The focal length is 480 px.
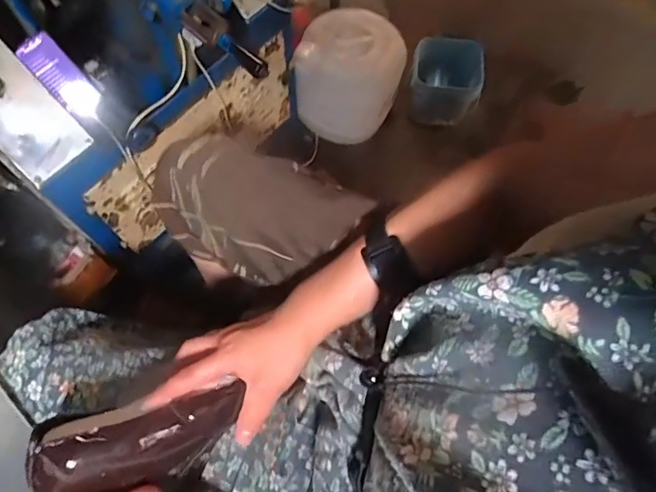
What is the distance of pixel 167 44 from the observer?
0.774 m

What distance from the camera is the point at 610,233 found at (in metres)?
0.248

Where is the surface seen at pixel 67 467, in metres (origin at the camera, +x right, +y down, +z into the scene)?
(-0.214, 0.179, 0.396)

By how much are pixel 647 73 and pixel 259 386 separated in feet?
5.614

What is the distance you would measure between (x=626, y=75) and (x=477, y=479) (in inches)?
69.00

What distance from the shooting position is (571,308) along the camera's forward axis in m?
0.224

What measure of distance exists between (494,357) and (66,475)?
351 mm

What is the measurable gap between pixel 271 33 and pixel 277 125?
1.078ft

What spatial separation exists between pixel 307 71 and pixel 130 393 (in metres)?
1.120

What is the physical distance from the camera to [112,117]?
897mm

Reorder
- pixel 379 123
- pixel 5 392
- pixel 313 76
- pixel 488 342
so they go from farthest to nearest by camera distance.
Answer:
pixel 379 123 → pixel 313 76 → pixel 5 392 → pixel 488 342

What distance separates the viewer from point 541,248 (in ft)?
0.934

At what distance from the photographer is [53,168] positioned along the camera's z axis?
2.593 ft

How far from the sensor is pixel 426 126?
1673mm

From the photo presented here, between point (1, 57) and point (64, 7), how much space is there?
0.387m

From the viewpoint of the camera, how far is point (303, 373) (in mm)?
473

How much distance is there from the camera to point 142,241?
1.107 meters

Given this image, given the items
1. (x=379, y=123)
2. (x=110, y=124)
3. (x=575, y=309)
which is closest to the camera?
(x=575, y=309)

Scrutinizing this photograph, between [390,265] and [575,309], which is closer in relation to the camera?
[575,309]

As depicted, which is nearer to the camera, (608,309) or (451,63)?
(608,309)

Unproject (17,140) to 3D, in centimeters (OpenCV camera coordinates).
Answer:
(-53.0, -18.0, 75.5)

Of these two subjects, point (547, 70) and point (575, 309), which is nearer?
point (575, 309)

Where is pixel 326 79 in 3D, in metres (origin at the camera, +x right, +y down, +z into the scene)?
(-0.006, -0.508, 1.398)
